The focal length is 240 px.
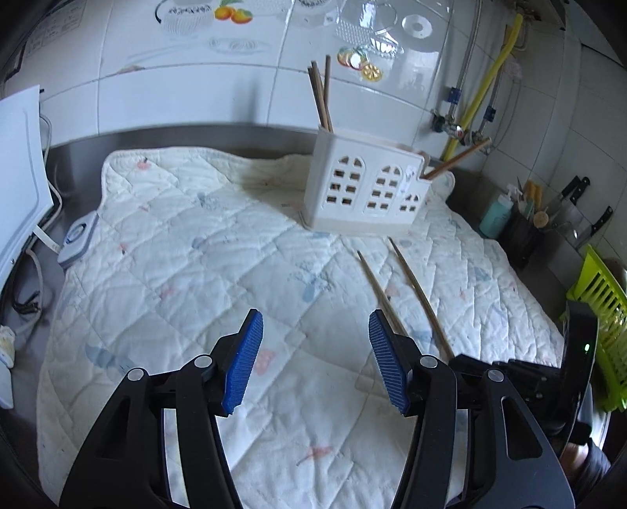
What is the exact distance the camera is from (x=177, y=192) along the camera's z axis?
0.347 m

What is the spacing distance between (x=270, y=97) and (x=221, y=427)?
0.450 m

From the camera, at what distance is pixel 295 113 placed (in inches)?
15.04

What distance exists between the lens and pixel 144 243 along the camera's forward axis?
248 mm

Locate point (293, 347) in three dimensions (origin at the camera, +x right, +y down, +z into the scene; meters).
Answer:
(-0.019, 0.083, 0.201)

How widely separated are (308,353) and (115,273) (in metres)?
0.229

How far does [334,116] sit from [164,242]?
1.195 ft

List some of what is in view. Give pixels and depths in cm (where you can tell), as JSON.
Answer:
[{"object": "holder", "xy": [364, 192], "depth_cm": 32.2}, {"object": "teal bottle", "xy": [495, 215], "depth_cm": 50.1}, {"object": "white board", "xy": [19, 187]}, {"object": "green rack", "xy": [599, 298]}, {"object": "loose chopsticks", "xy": [415, 282], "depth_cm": 30.3}]

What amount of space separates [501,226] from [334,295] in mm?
541

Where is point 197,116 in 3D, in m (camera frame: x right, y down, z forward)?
(-0.201, -0.233, 0.327)

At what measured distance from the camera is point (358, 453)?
0.135 meters

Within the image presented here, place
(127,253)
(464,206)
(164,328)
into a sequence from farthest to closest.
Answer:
(464,206) → (127,253) → (164,328)

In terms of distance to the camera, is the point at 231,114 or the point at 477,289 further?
the point at 231,114

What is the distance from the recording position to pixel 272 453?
125 millimetres

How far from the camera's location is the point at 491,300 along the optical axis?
1.014ft

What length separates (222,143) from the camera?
355 millimetres

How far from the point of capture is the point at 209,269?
0.246 meters

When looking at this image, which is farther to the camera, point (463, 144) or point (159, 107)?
point (463, 144)
